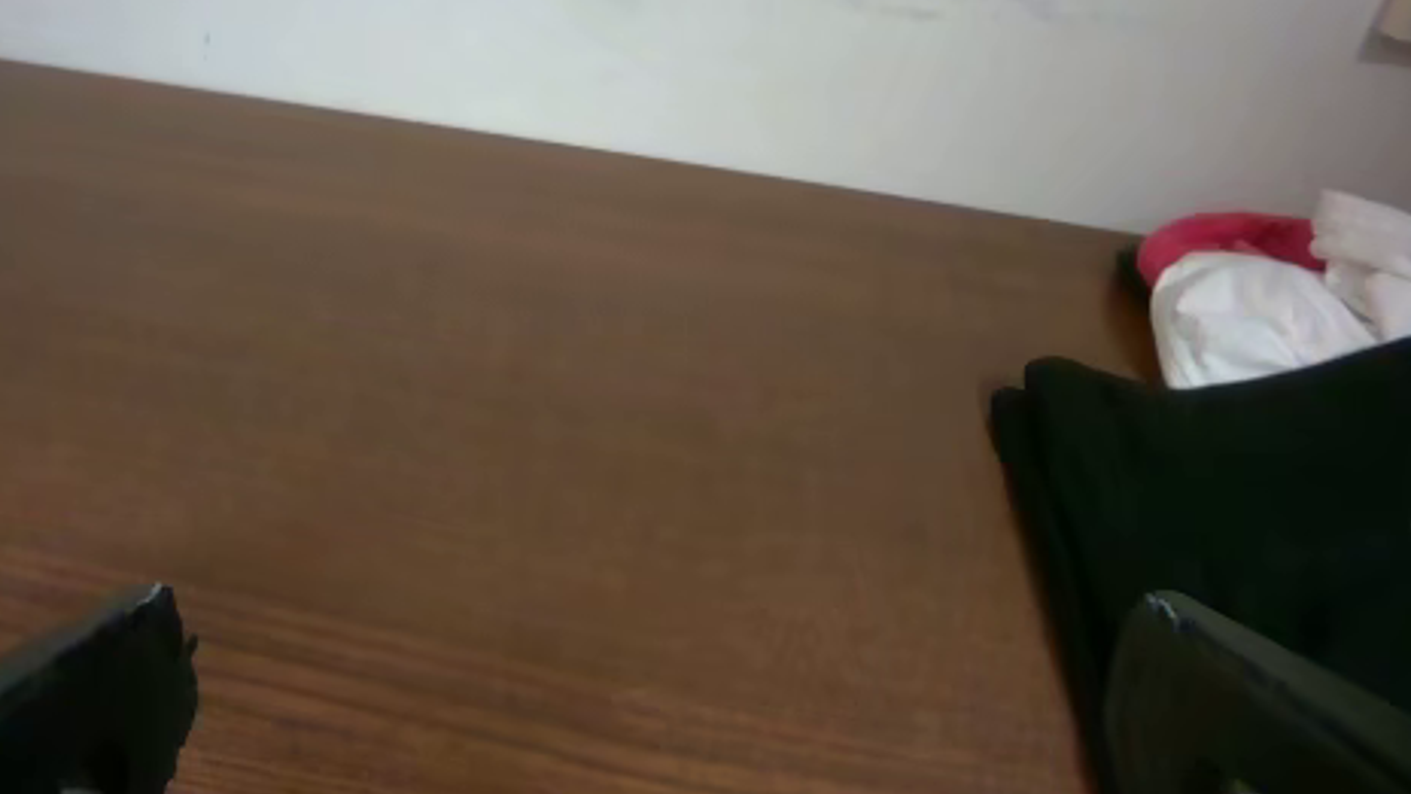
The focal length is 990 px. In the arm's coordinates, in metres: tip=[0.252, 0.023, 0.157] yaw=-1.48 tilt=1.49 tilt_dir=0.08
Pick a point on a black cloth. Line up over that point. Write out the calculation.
Black cloth: pixel (1372, 497)
Spot straight below the gripper: below the picture
Offset right in the picture ≈ 0.288 m
Offset up in the picture ≈ 0.216 m
Picture right, in the arm's axes = (cos(yaw), sin(yaw)) = (cos(-1.48), sin(-1.48)) = (0.091, -0.996)
Picture up, in the arm's axes = (-sin(yaw), cos(yaw)) = (0.996, 0.091)
Move = offset right × picture right + offset up × picture up = 0.288 × (0.091, -0.996) + 0.216 × (0.996, 0.091) = (0.241, -0.267) m
Goal = tip + move = (0.252, 0.023) + (0.241, -0.267) = (0.493, -0.244) m
Length of the move = √(0.241² + (-0.267)²) = 0.360 m
Lined up to begin with (within 0.02 m)? 0.360 ≥ 0.02, so no
